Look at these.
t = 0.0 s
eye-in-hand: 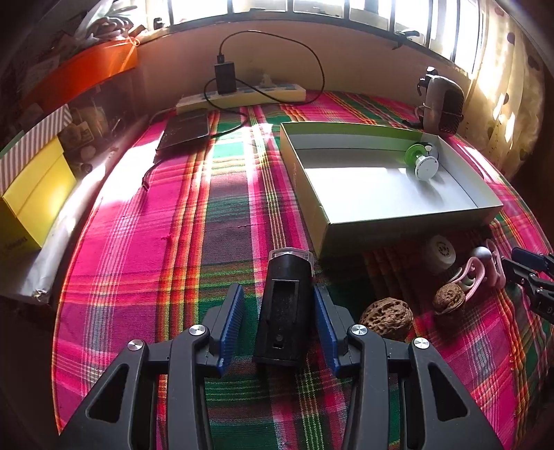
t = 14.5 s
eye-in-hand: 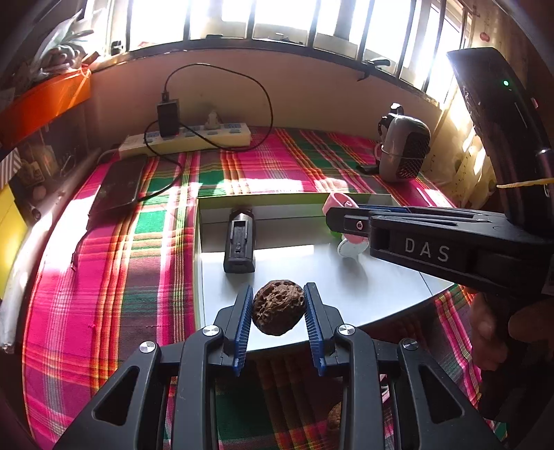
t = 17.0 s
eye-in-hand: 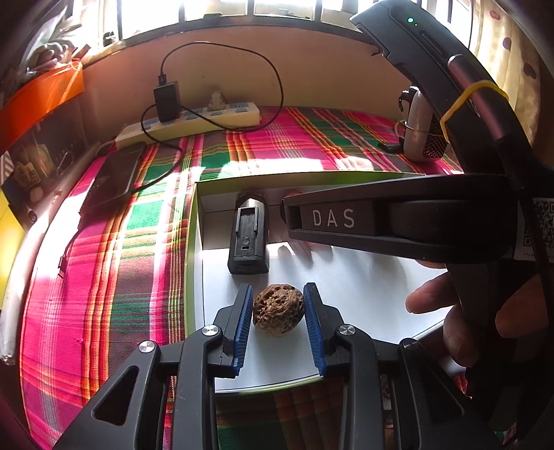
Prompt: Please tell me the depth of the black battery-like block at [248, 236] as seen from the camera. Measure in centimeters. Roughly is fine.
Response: 14

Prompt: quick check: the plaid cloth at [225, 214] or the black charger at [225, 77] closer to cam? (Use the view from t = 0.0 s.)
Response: plaid cloth

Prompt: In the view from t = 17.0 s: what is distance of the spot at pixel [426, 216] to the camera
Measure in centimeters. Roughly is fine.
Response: 4

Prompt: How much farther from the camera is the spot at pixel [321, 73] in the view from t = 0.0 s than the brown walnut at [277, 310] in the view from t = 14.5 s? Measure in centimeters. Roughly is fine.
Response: 32

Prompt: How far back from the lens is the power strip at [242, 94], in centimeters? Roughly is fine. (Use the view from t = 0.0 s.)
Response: 34

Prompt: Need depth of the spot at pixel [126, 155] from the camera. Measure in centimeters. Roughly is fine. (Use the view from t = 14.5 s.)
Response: 30

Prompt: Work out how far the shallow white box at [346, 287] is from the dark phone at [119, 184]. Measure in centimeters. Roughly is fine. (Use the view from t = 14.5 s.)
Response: 32

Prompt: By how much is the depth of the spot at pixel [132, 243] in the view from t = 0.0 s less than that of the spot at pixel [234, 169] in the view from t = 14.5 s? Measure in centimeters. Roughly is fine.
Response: 16

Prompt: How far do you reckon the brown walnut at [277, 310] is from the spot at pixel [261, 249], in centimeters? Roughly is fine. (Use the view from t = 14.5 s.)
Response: 11

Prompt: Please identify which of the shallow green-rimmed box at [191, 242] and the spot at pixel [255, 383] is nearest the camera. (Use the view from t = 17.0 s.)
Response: spot at pixel [255, 383]

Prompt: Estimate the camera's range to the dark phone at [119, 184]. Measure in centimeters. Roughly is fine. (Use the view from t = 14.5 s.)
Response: 24

